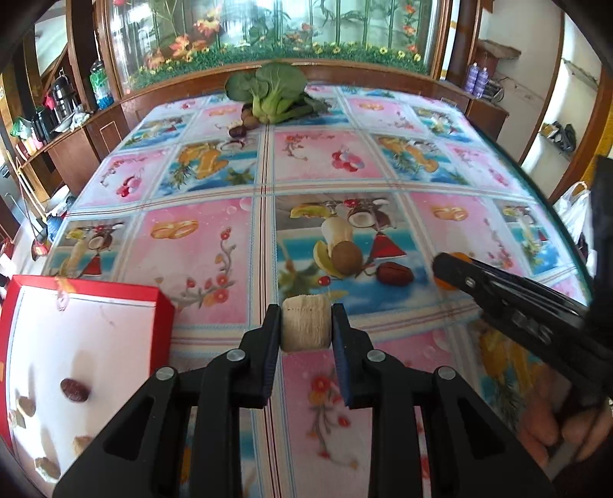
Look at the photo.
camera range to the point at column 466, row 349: 13.3 cm
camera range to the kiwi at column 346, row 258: 15.9 cm
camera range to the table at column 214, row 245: 18.5 cm
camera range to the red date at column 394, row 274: 16.6 cm
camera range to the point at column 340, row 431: 10.8 cm
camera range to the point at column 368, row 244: 18.8 cm
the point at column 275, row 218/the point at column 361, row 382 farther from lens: The point at column 275, row 218
